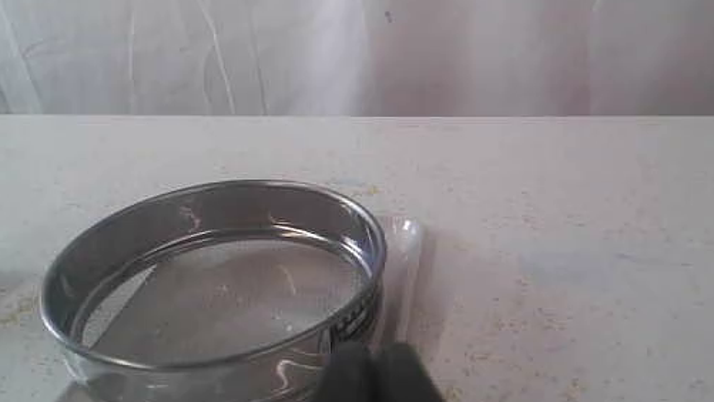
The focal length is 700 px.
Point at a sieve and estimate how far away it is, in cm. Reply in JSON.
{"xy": [198, 310], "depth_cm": 47.4}
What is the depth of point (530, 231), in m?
0.523
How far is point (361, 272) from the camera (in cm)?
47.8
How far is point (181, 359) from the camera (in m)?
0.429
